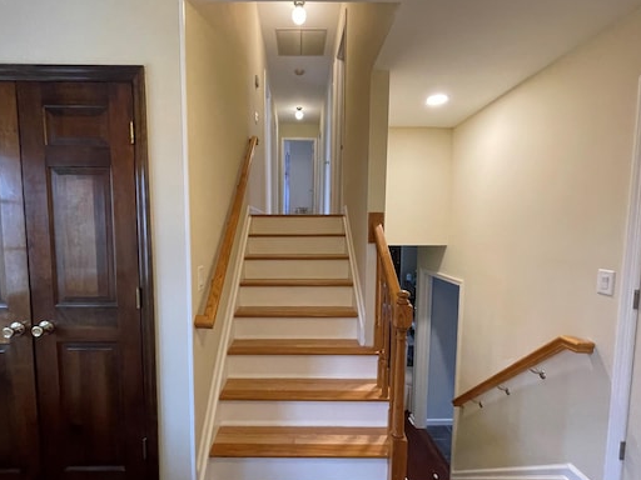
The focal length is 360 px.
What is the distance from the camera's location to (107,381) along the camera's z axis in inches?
58.9

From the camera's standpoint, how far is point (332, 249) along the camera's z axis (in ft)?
10.4

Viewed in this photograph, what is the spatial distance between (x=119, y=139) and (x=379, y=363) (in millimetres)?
1768

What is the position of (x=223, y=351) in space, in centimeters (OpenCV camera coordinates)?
(-58, 67, 208)

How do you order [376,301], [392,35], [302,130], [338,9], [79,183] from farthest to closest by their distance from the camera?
[302,130] > [338,9] > [376,301] > [392,35] > [79,183]

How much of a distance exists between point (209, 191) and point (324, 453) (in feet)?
4.77

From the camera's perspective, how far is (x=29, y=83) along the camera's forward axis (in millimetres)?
1395

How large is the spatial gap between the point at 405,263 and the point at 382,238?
153 inches

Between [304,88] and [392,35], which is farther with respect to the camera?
[304,88]

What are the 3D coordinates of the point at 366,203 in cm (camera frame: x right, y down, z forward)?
(30, -24, 245)

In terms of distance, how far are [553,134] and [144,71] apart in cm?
228

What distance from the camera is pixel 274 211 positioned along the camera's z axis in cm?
575

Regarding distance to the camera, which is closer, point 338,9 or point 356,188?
point 356,188

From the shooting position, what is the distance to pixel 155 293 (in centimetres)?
149

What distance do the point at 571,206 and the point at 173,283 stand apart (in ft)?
7.12

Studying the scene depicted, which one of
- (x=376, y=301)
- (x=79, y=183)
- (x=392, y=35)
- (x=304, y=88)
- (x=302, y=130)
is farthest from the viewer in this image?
(x=302, y=130)

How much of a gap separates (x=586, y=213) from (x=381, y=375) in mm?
1414

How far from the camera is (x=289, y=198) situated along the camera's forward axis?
8.76 meters

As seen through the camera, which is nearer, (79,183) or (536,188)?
(79,183)

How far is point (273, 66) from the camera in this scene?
5.17 metres

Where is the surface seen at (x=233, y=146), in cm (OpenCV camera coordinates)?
(-64, -67, 260)

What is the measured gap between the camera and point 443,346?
450cm

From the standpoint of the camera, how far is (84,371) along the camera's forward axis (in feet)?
4.86
